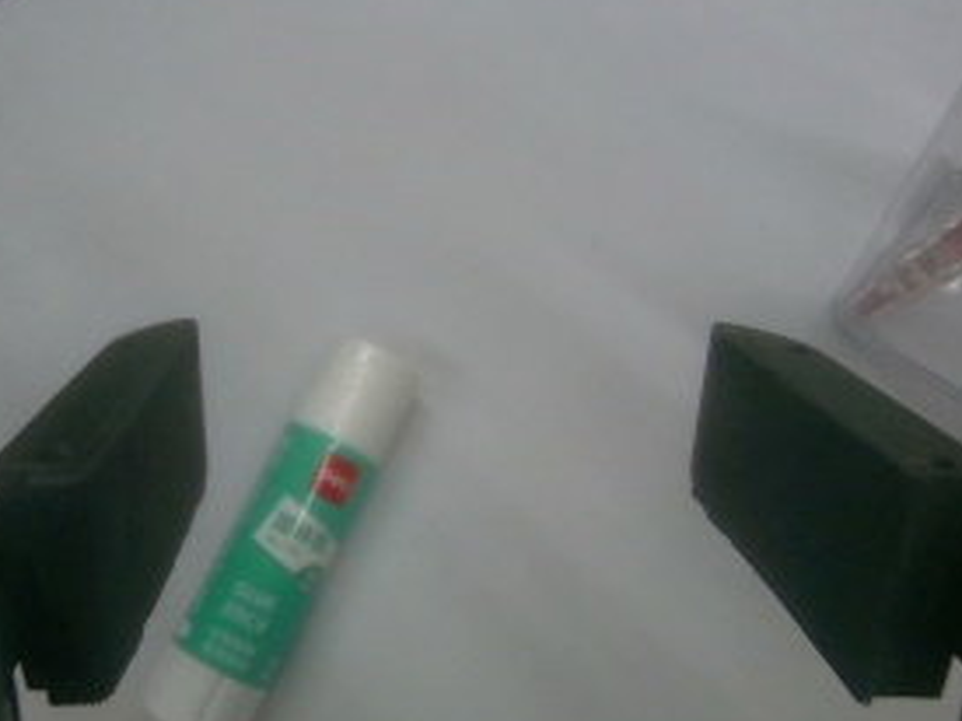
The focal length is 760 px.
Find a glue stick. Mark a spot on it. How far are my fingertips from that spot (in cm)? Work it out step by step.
Where the fingertips would meet: pixel (440, 359), depth ≈ 11.2 cm
Glue stick: pixel (288, 540), depth ≈ 17.3 cm
Forward = object depth − fingertip depth = 17.3 − 11.2 = 6.1 cm
Right of the fingertips ≈ -3.0 cm
Down from the fingertips ≈ 4.5 cm
Distance = √(forward² + right² + down²) = √(6.1² + (-3.0)² + 4.5²) = 8.2 cm
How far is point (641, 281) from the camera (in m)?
0.206
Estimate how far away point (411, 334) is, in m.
0.214
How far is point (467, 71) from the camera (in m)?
0.254
